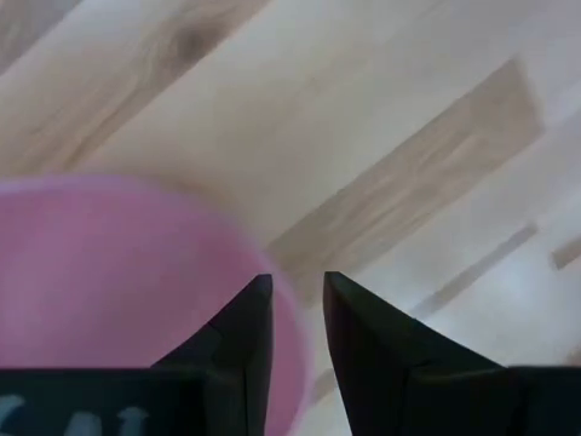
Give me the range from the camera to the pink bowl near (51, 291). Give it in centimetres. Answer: 17.8 cm
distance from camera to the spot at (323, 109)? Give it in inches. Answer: 7.2 in
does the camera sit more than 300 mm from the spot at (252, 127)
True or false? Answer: False
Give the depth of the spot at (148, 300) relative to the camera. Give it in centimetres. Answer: 19.3 cm
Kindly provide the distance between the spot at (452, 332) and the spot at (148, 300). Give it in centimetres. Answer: 18.4 cm
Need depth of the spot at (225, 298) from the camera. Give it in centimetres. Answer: 20.2 cm
